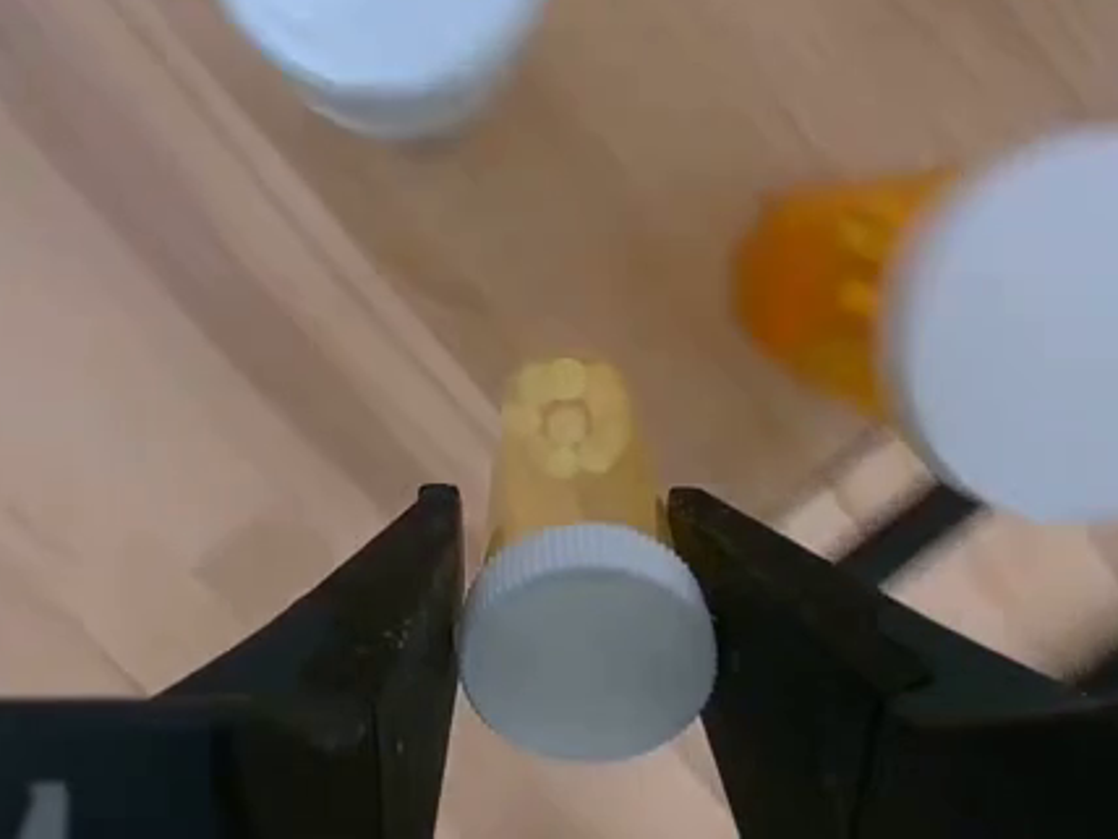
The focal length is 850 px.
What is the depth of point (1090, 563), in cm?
34.4
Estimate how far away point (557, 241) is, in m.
0.15
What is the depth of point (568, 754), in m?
0.09
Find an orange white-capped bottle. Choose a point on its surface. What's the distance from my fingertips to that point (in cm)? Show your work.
Where the fingertips would meet: pixel (579, 516), depth ≈ 10.9 cm
Orange white-capped bottle: pixel (1090, 314), depth ≈ 9.2 cm
Forward = object depth - fingertip depth = 9.2 - 10.9 = -1.7 cm
Right of the fingertips ≈ 5.4 cm
Down from the fingertips ≈ -2.5 cm
Straight-line distance = √(forward² + right² + down²) = √((-1.7)² + 5.4² + (-2.5)²) = 6.2 cm
